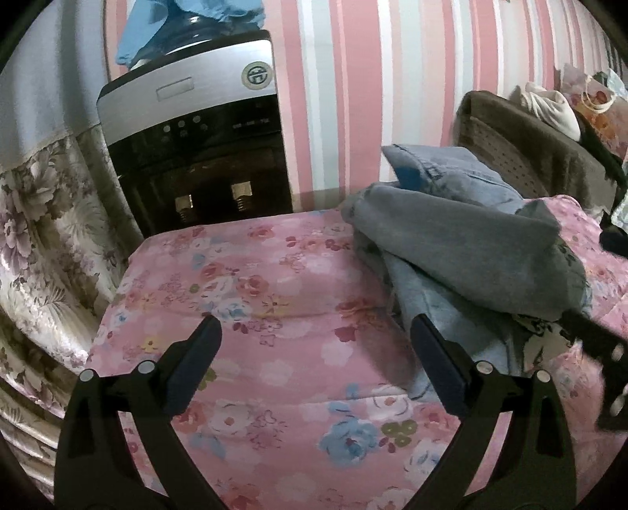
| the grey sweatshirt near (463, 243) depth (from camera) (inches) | 5.1 |
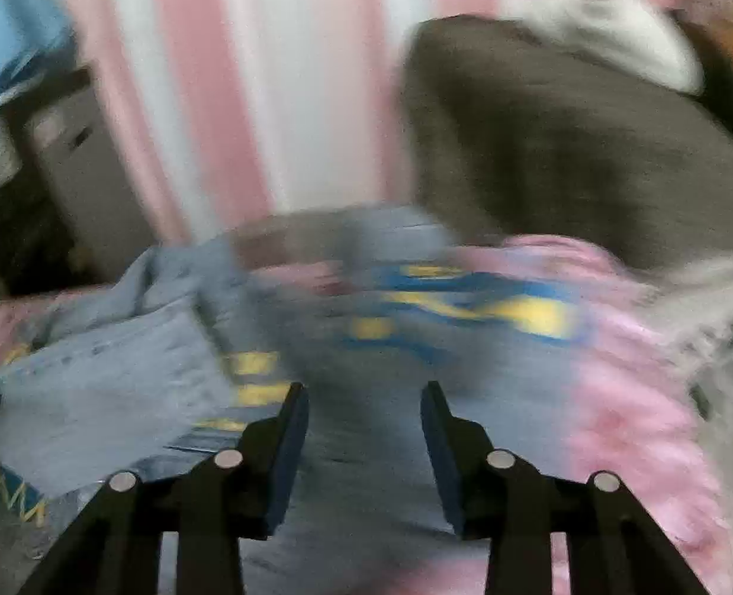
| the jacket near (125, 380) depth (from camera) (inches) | 8.8 |
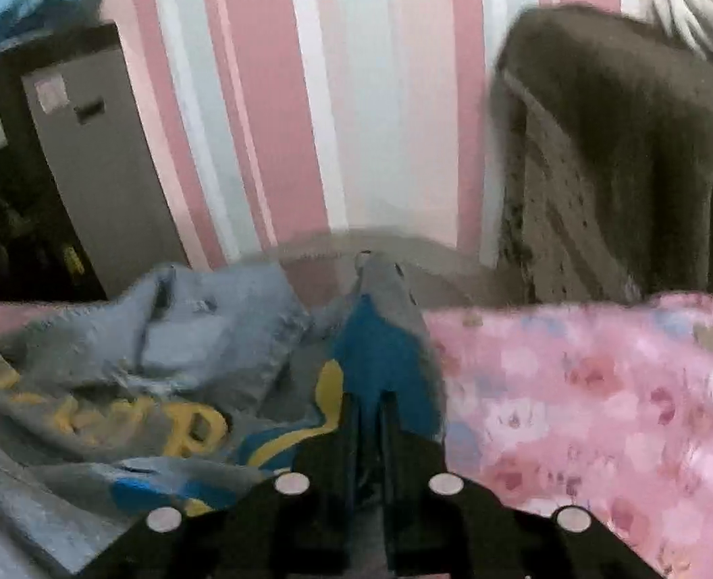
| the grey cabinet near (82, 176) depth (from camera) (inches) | 20.3 |
